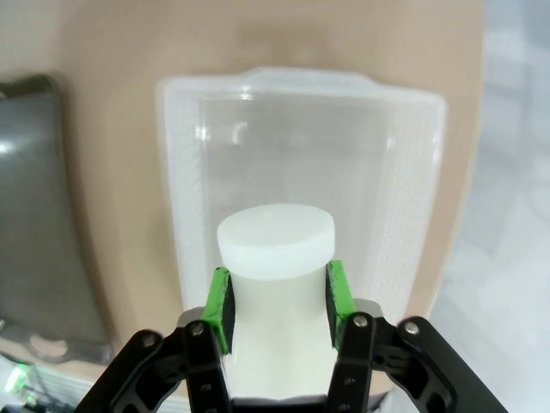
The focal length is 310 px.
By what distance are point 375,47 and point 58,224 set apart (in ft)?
1.28

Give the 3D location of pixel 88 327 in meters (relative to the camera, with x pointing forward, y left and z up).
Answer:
(0.372, 0.268, -0.161)

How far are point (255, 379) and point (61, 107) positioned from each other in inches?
12.23

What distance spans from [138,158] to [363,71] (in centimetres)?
23.3

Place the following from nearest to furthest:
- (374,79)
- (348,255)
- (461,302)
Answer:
(374,79) < (348,255) < (461,302)

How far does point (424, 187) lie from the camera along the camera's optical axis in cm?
23.9

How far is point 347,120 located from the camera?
11.15 inches

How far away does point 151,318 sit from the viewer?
1.205 feet

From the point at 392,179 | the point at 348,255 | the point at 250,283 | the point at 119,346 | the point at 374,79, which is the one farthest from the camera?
the point at 119,346

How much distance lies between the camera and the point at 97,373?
1.360 ft

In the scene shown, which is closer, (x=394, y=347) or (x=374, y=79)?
(x=394, y=347)

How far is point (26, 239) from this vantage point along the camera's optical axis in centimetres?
31.0

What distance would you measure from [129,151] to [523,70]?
1.10 m

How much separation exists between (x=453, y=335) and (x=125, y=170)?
56.45 inches

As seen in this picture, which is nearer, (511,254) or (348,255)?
(348,255)

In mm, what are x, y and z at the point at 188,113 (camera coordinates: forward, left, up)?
(242, 72, 84)

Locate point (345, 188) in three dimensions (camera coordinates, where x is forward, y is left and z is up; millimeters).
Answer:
(310, -70, 27)

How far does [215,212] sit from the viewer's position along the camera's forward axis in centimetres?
31.2

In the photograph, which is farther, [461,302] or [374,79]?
[461,302]

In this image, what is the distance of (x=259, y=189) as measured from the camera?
30.6cm

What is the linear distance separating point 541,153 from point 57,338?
4.348ft

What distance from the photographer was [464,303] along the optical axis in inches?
43.83

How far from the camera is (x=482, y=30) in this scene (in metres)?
0.24
